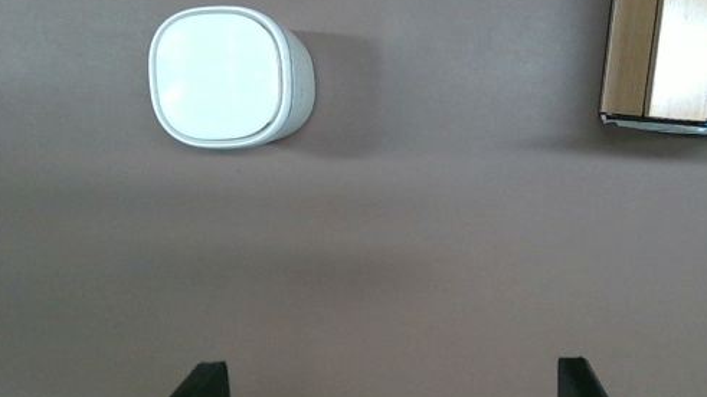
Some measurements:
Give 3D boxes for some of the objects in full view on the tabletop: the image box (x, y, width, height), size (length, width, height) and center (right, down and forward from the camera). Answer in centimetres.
white plastic container: [148, 6, 167, 144]; [13.4, 12.7, 14.0]; [-11.0, -12.3, 59.0] cm

